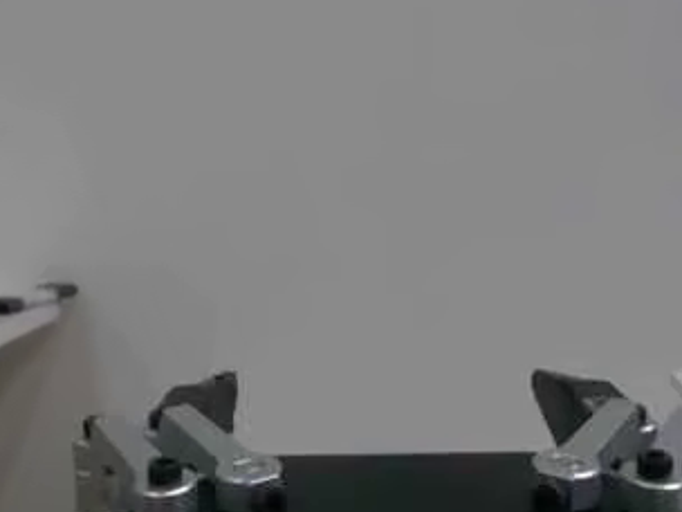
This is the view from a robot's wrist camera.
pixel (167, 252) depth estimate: 65.7 cm.
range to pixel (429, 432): 66.2 cm.
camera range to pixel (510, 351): 64.2 cm.
